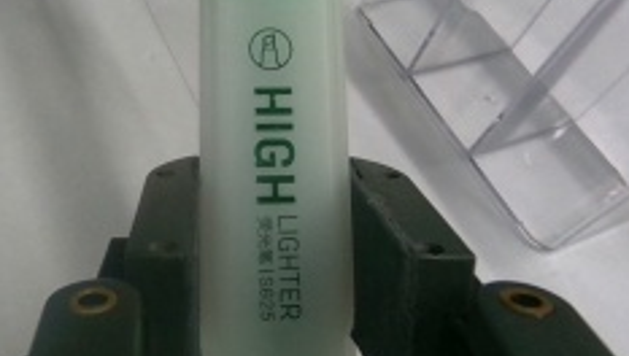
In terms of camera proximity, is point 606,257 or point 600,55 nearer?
point 600,55

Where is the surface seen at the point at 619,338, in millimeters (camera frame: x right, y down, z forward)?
(96, 51, 204)

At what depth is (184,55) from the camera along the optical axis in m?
0.219

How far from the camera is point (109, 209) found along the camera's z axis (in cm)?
17.5

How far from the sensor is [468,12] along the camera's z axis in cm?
21.0

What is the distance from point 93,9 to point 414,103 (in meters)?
0.131

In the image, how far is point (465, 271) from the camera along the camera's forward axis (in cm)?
7.3

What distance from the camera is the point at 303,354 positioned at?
0.260ft

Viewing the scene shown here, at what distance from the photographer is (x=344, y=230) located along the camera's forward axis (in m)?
0.084

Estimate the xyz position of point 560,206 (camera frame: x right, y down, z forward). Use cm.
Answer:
(7.7, 0.9, 20.3)

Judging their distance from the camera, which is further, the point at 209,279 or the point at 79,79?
the point at 79,79

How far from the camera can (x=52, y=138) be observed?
0.182 m

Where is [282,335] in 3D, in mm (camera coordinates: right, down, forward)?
(-5, 21, 79)

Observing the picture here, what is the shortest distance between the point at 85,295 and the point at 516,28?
167 millimetres

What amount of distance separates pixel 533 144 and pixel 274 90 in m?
0.145

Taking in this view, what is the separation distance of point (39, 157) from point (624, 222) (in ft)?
0.682

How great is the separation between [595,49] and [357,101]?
0.272 feet

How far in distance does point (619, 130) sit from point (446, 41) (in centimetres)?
6.9

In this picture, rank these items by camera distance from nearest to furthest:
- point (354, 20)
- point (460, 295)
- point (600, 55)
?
point (460, 295), point (600, 55), point (354, 20)

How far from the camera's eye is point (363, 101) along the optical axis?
9.14 inches

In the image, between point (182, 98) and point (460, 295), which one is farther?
point (182, 98)

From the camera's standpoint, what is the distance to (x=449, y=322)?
0.246ft

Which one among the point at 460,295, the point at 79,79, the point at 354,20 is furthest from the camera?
the point at 354,20
